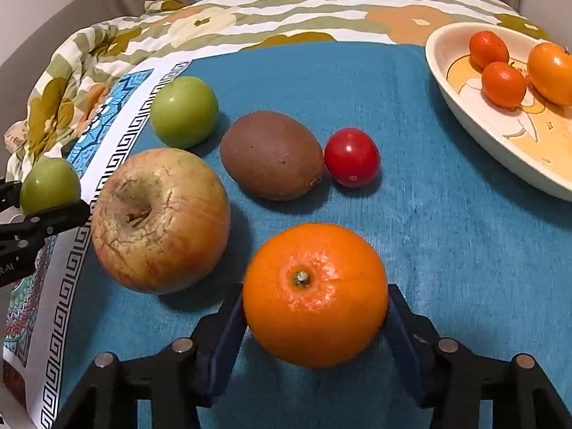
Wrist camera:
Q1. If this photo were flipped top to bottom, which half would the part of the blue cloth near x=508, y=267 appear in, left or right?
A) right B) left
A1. A

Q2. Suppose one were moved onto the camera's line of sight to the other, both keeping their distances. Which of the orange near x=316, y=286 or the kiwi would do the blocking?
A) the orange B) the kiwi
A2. A

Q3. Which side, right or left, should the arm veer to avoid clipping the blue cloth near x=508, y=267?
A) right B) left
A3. B

